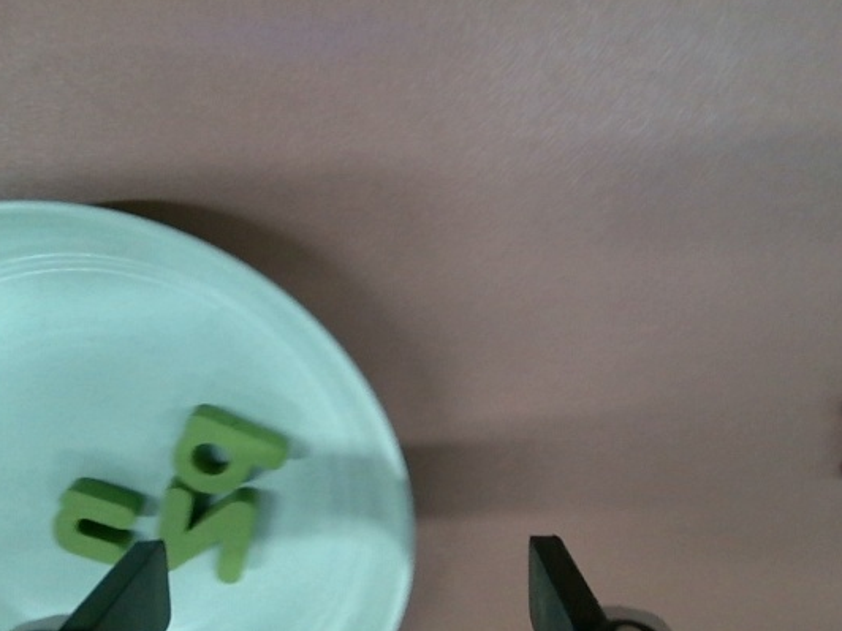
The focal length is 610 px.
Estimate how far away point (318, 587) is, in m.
0.20
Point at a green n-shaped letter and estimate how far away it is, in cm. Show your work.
Pixel: (97, 514)
Edge pixels: (85, 557), (107, 482)
Apparent size = √((107 − 85)² + (557 − 482)²) = 78 px
Real size ≈ 2.4 cm
Distance = focal length × real size / apparent size = 610 × 2.4 / 78 = 18.8 cm
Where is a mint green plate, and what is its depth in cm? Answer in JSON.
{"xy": [56, 336], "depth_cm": 18.0}
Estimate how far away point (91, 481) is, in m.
0.19
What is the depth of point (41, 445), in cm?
19.0
